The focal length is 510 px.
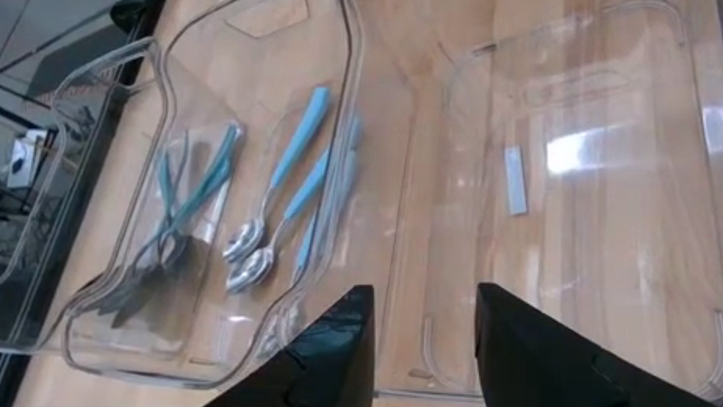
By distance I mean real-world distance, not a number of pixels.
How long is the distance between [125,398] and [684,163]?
43.8 centimetres

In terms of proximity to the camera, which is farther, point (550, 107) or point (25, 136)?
point (25, 136)

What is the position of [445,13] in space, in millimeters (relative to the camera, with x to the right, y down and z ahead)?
(64, -145, 392)

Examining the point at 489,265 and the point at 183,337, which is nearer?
the point at 489,265

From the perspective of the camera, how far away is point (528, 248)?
0.278 m

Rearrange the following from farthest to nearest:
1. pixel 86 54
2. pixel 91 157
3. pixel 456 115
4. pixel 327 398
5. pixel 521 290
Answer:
pixel 86 54
pixel 91 157
pixel 456 115
pixel 521 290
pixel 327 398

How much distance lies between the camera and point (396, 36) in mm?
412

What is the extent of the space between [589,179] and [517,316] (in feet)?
0.708

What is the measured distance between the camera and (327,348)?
74mm

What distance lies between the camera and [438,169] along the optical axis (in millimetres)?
335

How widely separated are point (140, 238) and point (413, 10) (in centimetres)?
33.6

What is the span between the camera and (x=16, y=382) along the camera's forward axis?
1.704 ft

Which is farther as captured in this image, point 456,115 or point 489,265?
point 456,115

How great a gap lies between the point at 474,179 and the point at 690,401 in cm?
26.2

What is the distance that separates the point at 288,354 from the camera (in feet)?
0.236

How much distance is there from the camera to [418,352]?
0.948ft

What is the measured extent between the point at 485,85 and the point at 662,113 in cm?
11.2

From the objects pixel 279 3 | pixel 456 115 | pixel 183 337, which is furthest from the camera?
pixel 279 3

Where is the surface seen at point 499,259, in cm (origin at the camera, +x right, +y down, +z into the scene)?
(7.8, 3.2, 28.4)

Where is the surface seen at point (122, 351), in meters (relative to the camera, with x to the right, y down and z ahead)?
(-0.211, 0.131, 0.445)

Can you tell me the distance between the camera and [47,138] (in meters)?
2.933

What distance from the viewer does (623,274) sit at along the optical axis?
244mm

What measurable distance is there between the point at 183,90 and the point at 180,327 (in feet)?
0.953
